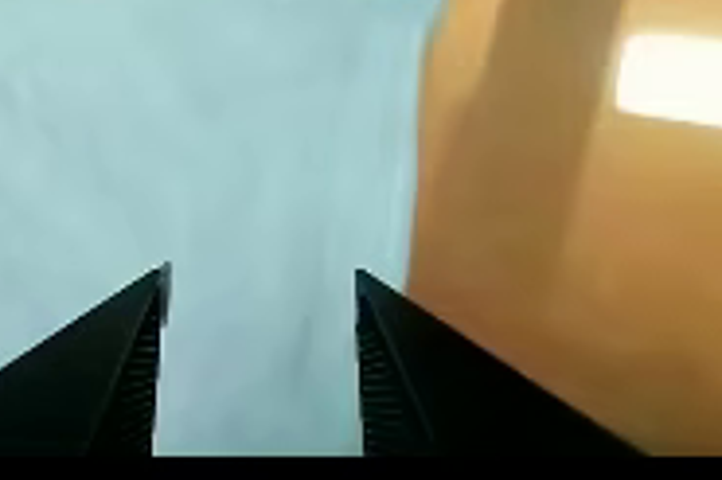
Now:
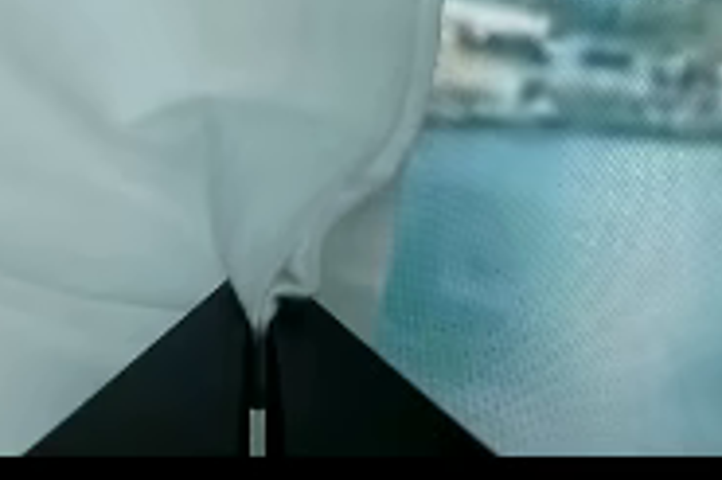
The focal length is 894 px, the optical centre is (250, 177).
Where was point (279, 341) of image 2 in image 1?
on the gripper
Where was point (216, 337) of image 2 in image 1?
on the gripper
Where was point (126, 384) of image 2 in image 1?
on the gripper
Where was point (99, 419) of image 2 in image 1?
on the gripper
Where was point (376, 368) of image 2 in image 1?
on the gripper
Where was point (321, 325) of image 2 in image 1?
on the gripper
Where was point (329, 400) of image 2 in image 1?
on the gripper
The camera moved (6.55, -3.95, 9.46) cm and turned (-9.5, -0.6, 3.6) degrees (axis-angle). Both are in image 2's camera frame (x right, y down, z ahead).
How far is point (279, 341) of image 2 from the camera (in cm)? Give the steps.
In image 1: it moves with the camera, so can't triangulate
Depth ≈ 15.9 cm
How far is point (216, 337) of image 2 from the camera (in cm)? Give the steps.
In image 1: it moves with the camera, so can't triangulate
Depth ≈ 15.8 cm
